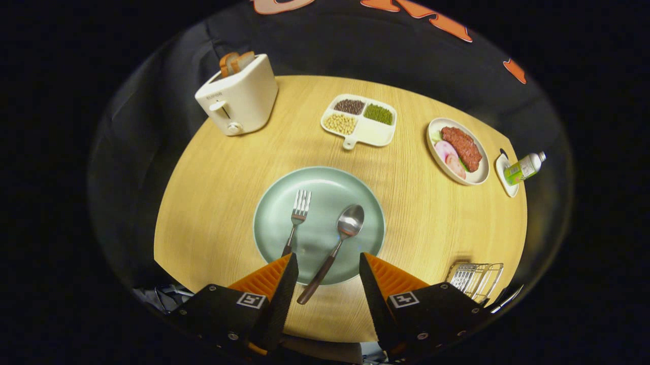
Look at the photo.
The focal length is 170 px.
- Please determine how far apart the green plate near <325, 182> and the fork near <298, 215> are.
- 79 mm
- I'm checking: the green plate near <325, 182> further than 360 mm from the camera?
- no
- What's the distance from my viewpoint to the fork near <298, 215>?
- 270 mm
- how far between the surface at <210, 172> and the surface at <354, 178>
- 330 mm
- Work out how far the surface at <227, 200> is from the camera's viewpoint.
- 297 mm
